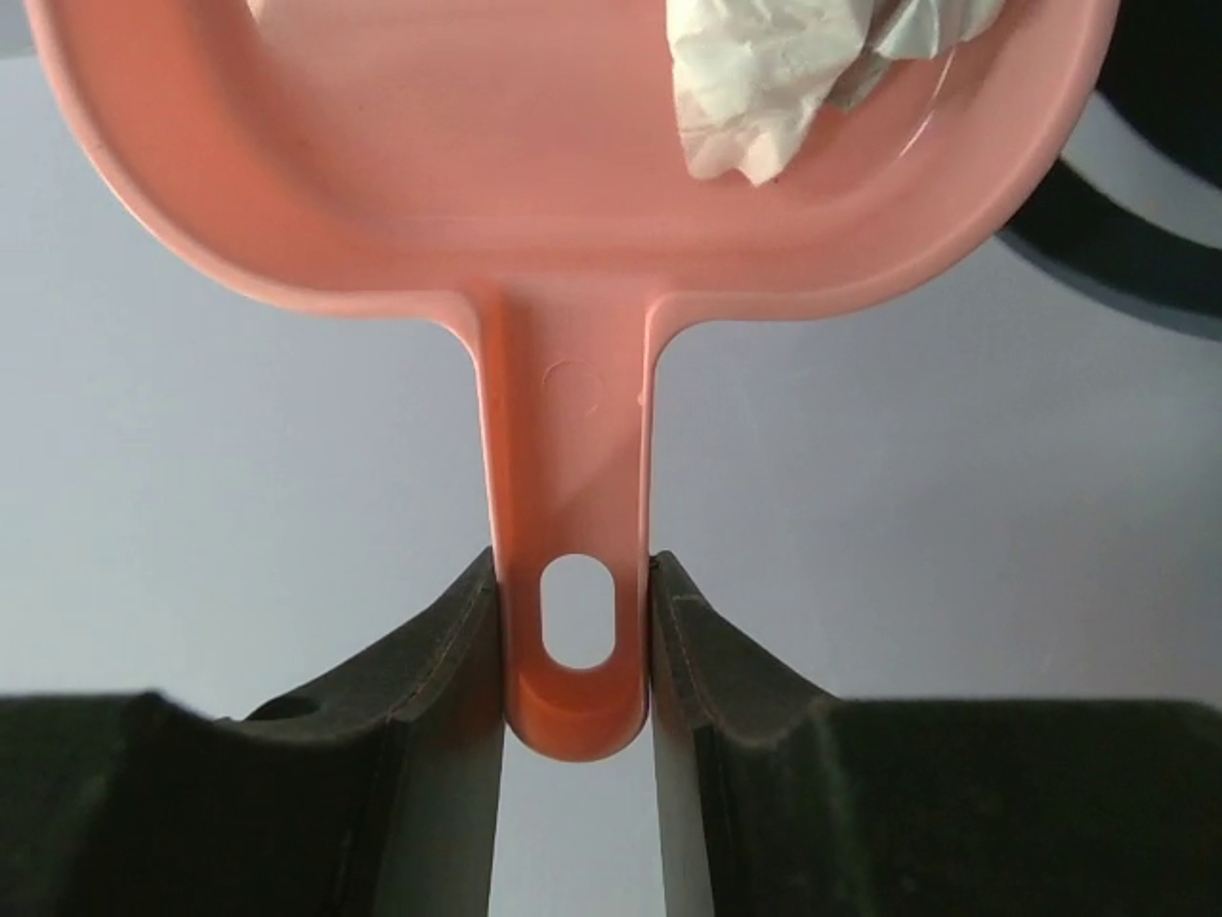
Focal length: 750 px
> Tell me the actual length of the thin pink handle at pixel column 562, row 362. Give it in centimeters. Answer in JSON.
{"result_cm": 8.2}
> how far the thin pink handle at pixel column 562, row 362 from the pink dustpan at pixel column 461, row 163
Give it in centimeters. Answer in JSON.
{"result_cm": 4.3}
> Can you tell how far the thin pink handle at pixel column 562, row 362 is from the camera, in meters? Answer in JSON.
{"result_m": 0.114}
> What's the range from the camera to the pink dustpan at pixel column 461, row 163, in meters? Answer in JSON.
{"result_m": 0.128}
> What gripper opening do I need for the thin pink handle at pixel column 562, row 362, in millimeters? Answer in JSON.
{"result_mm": 25}
